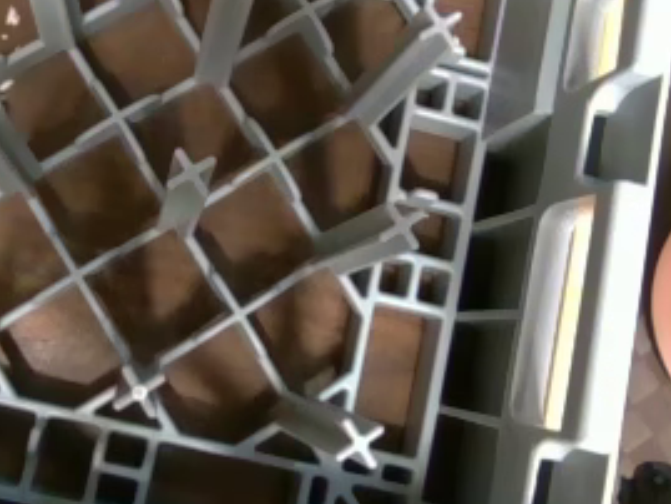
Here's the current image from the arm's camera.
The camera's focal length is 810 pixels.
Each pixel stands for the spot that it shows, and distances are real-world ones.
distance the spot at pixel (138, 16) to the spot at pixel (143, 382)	128mm.
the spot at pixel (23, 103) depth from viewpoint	267mm.
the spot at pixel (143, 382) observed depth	256mm.
